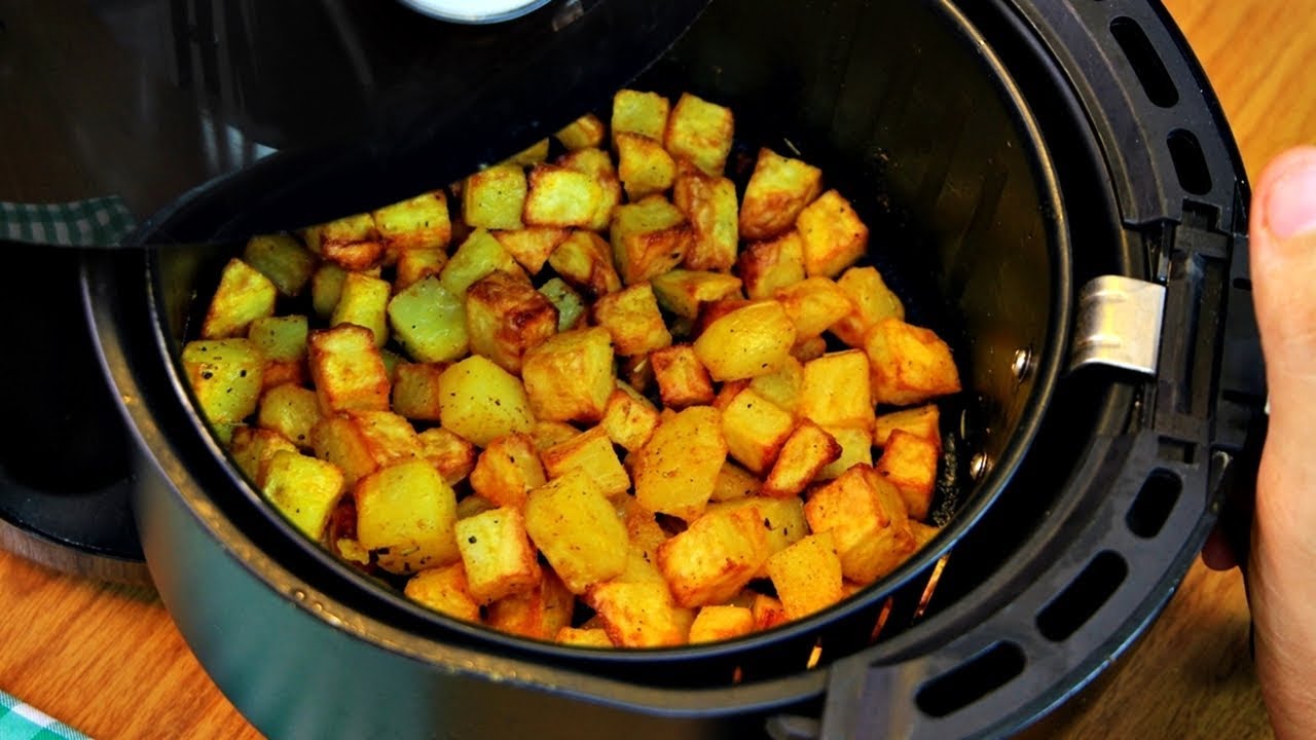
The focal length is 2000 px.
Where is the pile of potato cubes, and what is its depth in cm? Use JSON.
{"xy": [587, 390], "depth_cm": 47.4}
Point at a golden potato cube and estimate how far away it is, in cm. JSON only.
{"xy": [577, 529], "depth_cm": 44.5}
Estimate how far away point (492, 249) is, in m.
0.502
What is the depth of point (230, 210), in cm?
39.4
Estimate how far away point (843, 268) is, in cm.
52.5
